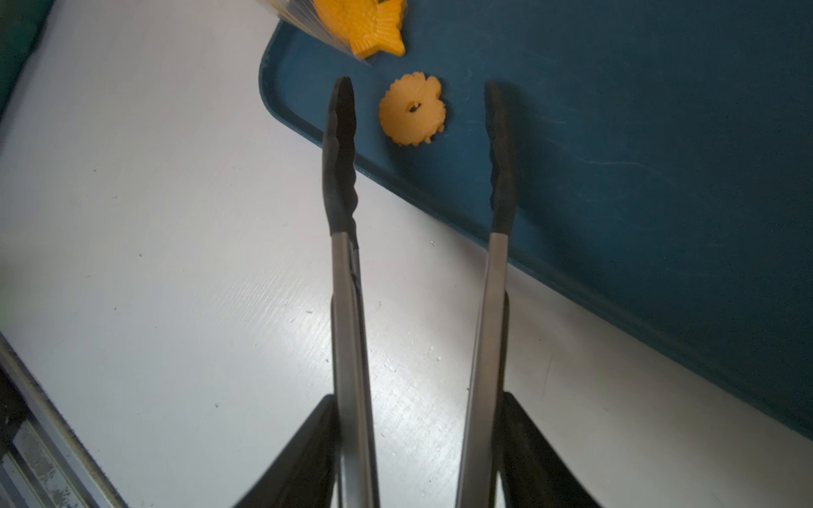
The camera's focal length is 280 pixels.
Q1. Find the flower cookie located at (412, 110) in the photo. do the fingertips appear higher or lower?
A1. Lower.

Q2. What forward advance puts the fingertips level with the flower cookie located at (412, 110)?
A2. ~0.131 m.

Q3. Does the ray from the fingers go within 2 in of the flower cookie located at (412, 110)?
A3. Nope.

